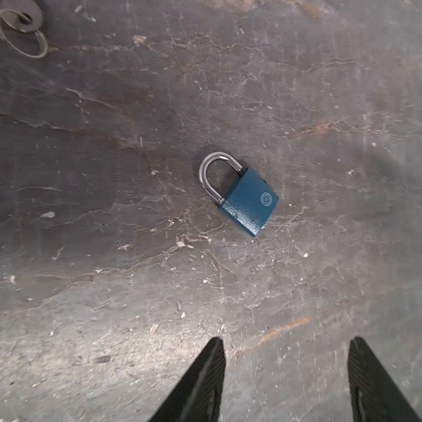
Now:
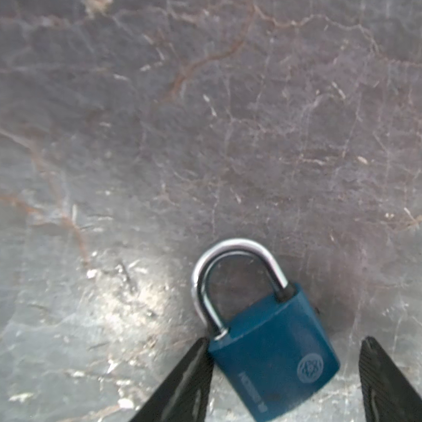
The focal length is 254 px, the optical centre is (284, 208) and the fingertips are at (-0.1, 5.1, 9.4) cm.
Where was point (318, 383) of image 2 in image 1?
[271, 206]
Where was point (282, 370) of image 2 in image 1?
[254, 203]
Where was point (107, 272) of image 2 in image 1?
[161, 171]
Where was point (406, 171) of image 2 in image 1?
[289, 111]
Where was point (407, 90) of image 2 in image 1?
[281, 75]
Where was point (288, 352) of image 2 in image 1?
[254, 194]
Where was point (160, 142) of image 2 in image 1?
[178, 103]
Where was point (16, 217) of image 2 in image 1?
[111, 145]
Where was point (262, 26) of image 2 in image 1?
[215, 48]
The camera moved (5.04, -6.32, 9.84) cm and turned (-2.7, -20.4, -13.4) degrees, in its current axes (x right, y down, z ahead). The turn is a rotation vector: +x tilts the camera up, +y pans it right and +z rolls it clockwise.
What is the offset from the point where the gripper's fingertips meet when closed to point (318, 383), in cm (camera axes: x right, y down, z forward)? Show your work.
Same point in image 1: (271, 206)
Lens distortion: small
With the camera's turn undone = (271, 206) rotated by (2.7, 20.4, 13.4) degrees = (365, 202)
Disparity in y = 202 − 383 = -181 px
Pixels from centre = 202 − 208 = -6 px
Depth = (focal length × move down − pixels from centre × move ahead) ÷ disparity = (254 × (-6.32) − (-6) × 9.84) ÷ (-181) = (-1605.28 − (-59.04)) ÷ (-181) = -1546.24 ÷ (-181) = 8.5 cm
Right of the camera ≈ 1.1 cm
Down from the camera ≈ 5.5 cm
From the fingertips = (right, down, depth) − fingertips = (1.1, 5.5, 8.5) − (-0.1, 5.1, 9.4) = (1.2, 0.4, -0.9) cm
Between the fingers? yes
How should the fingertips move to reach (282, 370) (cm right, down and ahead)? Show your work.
Same point in image 1: (254, 203)
Lens distortion: small
With the camera's turn undone = (254, 203) rotated by (2.7, 20.4, 13.4) degrees = (348, 195)
Disparity in y = 195 − 370 = -175 px
Pixels from centre = 195 − 208 = -13 px
Depth = (focal length × move down − pixels from centre × move ahead) ÷ disparity = (254 × (-6.32) − (-13) × 9.84) ÷ (-175) = (-1605.28 − (-127.92)) ÷ (-175) = -1477.36 ÷ (-175) = 8.4 cm
Right of the camera ≈ -0.1 cm
Down from the camera ≈ 5.1 cm
From the fingertips = (right, down, depth) − fingertips = (-0.1, 5.1, 8.4) − (-0.1, 5.1, 9.4) = (0.0, 0.0, -1.0) cm
Between the fingers? yes
